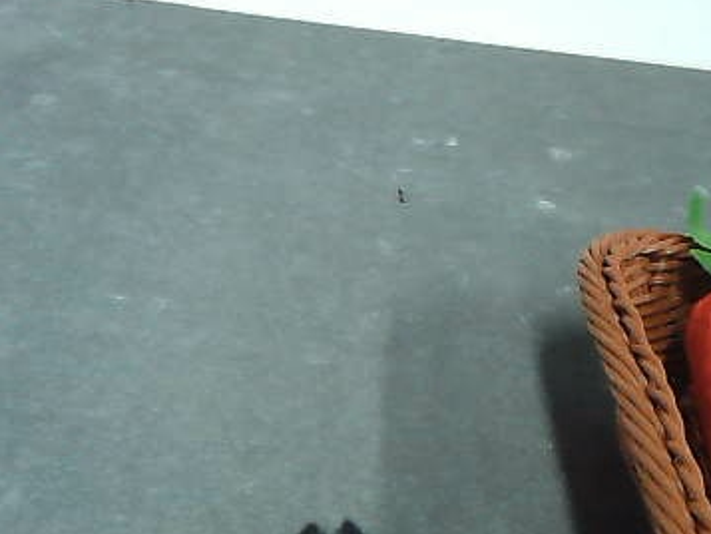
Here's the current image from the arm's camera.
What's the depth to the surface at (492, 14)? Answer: about 0.729 m
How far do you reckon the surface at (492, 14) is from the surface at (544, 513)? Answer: about 0.517 m
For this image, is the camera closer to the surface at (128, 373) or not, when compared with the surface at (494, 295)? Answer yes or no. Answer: yes
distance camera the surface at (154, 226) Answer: about 0.430 m
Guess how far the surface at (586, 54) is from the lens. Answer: about 0.745 m
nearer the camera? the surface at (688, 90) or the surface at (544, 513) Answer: the surface at (544, 513)
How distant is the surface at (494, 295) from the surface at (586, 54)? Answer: about 0.400 m
